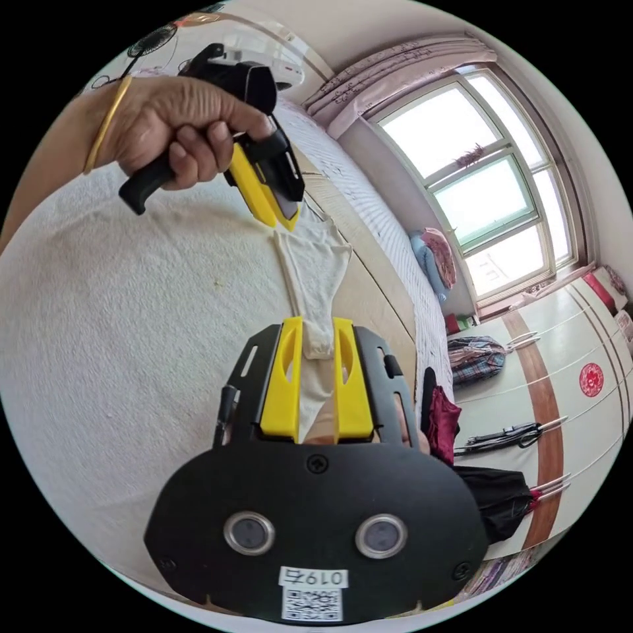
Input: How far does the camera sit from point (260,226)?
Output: 28.4 cm
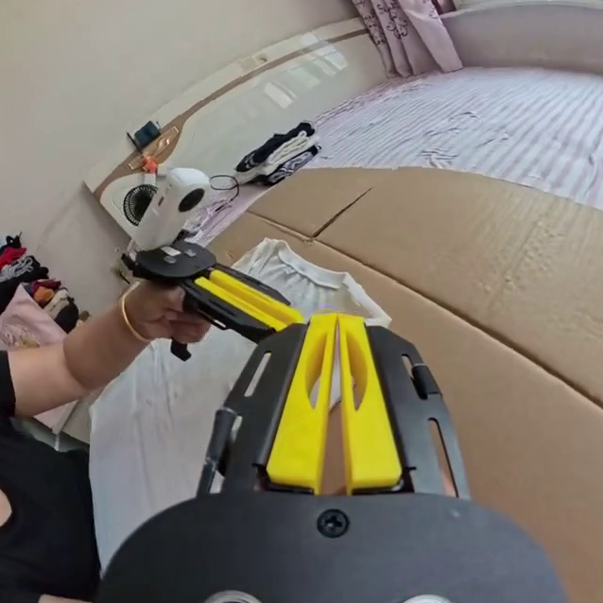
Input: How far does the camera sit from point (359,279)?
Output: 39.9 cm
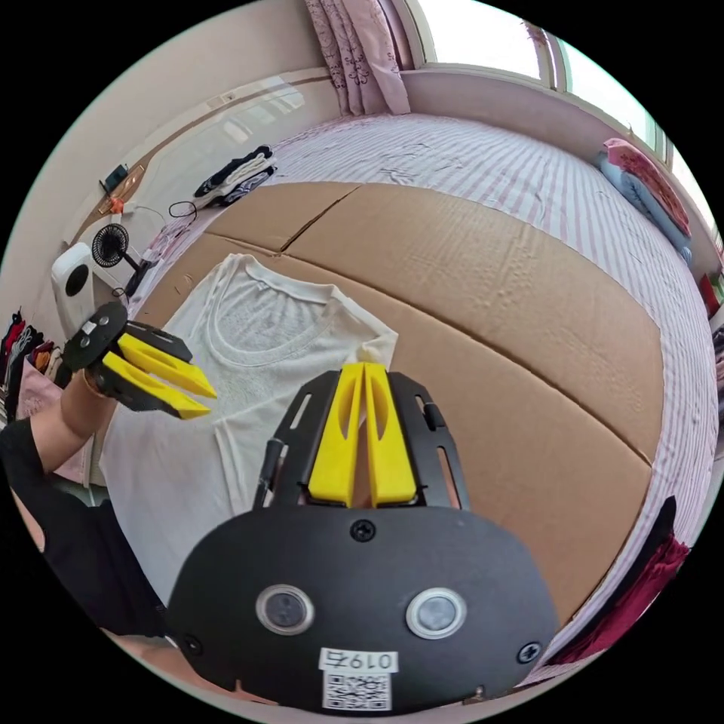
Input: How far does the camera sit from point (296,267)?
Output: 32.8 cm
